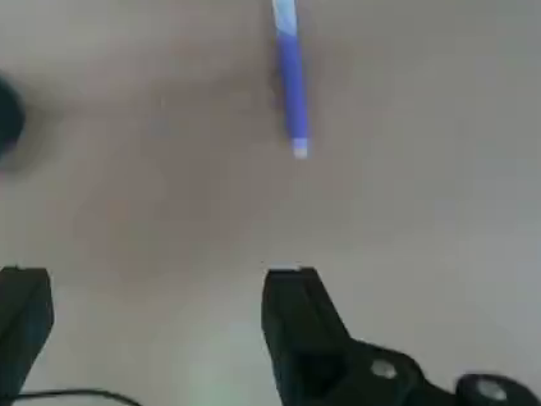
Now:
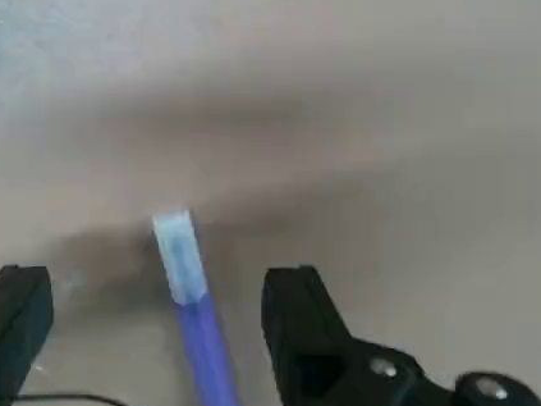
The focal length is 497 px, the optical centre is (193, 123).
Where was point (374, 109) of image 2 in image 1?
out of view
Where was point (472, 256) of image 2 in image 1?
[452, 20]
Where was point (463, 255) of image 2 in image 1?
[447, 19]
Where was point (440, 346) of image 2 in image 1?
[424, 71]
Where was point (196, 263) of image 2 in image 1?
[295, 11]
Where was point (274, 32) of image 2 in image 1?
out of view
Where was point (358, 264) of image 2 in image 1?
[386, 19]
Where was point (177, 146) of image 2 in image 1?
out of view
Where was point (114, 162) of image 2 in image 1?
out of view
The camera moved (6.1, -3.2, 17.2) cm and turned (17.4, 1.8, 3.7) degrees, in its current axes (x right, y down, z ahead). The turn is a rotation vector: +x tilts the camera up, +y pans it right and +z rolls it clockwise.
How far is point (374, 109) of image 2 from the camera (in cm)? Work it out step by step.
In image 1: out of view, so can't triangulate
Depth ≈ 20.2 cm
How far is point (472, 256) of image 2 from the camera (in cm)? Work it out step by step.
In image 1: (452, 20)
Lens distortion: small
Corrected for the turn = (452, 20) rotated by (-17.4, -1.8, -3.7) degrees = (425, 157)
Parallax in y = 157 − 256 = -99 px
Pixels from centre = 157 − 123 = 34 px
Depth = (focal length × move down − pixels from centre × move ahead) / parallax = (497 × (-3.2) − 34 × 17.2) / (-99) = (-1590.4 − 584.8) / (-99) = -2175.2 / (-99) = 22.0 cm
